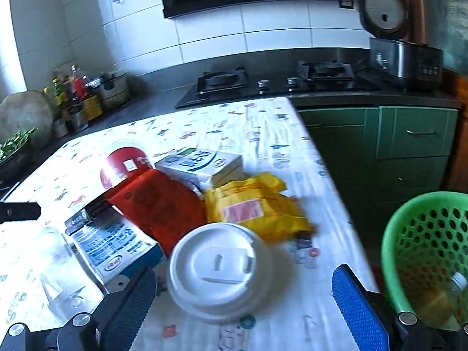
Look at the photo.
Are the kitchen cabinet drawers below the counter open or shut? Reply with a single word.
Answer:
Shut
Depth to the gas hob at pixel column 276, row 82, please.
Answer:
Around 941 millimetres
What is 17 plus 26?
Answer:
17 plus 26 is 43.
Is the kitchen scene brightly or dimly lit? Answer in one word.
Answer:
Brightly
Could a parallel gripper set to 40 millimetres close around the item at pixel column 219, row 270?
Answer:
Nope
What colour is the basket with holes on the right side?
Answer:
The basket is green.
